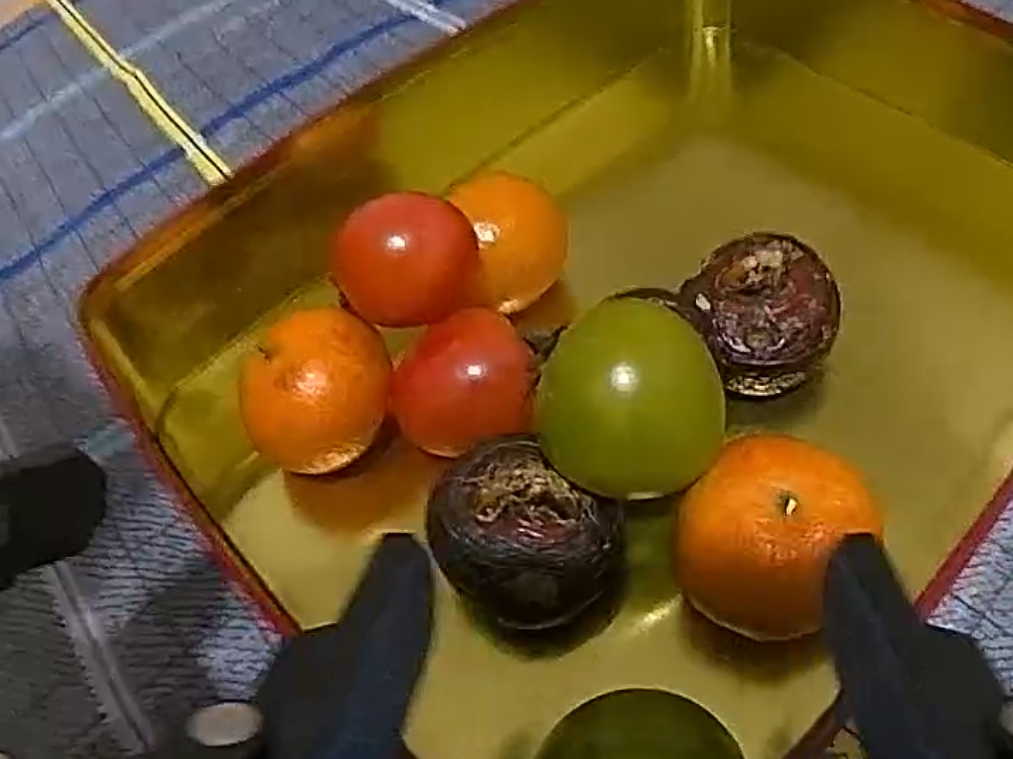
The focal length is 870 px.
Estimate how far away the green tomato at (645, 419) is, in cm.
15.8
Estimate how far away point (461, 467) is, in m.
0.168
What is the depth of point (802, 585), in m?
0.146
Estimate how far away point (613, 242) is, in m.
0.241
